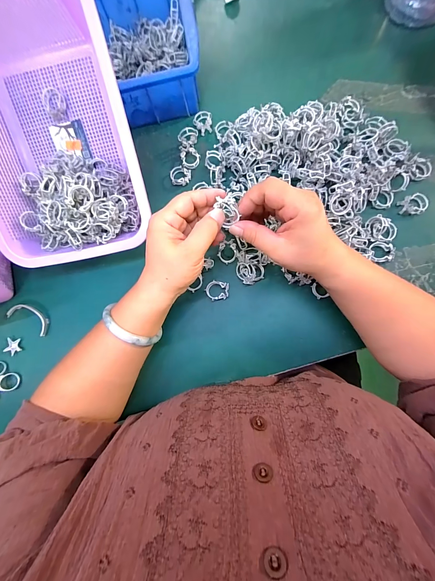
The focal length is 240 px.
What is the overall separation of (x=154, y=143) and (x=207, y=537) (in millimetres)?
440

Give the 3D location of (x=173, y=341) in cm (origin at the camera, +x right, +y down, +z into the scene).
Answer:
(-6.0, 6.8, 31.9)

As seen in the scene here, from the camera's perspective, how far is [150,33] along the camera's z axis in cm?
33.9

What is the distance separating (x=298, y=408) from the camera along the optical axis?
0.217 m

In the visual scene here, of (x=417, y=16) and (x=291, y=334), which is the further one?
(x=417, y=16)

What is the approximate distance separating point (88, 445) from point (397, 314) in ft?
1.037

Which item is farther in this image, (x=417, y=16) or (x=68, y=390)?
(x=417, y=16)

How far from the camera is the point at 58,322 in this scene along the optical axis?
339mm

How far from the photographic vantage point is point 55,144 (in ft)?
1.035

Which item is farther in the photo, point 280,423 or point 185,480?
point 280,423

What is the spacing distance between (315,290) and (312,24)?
0.410 meters

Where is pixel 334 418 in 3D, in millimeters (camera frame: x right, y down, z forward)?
(100, 109, 204)

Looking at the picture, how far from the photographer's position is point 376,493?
0.160 meters

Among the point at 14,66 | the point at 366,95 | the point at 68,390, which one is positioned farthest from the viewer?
the point at 366,95

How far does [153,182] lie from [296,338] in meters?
0.301

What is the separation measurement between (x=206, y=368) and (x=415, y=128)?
0.429 meters

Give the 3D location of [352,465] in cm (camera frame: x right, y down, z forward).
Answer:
(9.8, 12.7, 17.4)

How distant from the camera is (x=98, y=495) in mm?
170

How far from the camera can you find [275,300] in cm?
31.6

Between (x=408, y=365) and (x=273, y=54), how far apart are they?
1.536 ft

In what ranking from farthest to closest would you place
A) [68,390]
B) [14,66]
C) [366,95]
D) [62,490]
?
[366,95], [14,66], [68,390], [62,490]

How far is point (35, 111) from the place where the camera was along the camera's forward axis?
30.6 centimetres

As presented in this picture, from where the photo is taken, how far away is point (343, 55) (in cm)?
35.3
